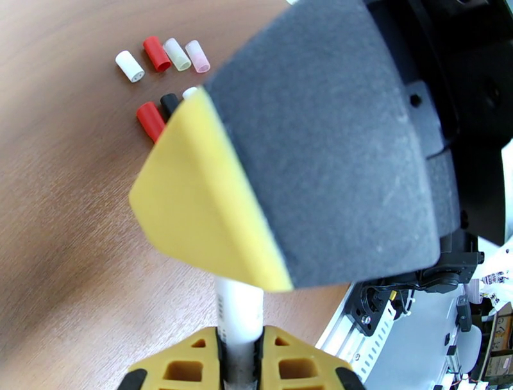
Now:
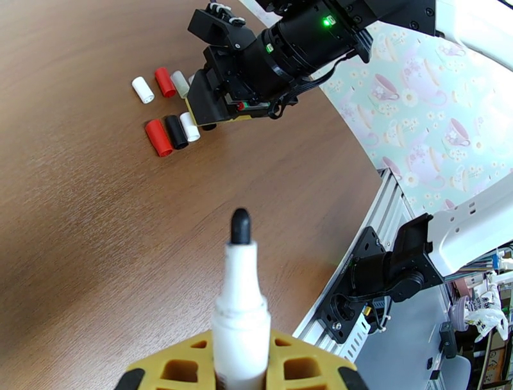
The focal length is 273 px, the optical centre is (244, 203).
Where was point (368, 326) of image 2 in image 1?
[394, 312]
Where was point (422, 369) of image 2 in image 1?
[440, 345]
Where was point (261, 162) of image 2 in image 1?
hidden
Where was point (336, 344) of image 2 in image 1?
[365, 336]
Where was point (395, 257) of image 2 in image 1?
moved
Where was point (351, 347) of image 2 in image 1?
[378, 338]
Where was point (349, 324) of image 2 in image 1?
[377, 314]
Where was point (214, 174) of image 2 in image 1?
hidden
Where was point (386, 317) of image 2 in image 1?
[411, 299]
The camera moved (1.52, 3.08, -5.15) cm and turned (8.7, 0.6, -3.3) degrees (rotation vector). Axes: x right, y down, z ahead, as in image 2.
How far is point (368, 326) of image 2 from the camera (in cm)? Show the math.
Match in image 1: (394, 312)
Lens distortion: too large to triangulate
Depth: about 35.3 cm
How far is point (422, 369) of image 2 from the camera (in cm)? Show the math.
Match in image 1: (440, 345)
Lens distortion: too large to triangulate
Depth: about 41.6 cm
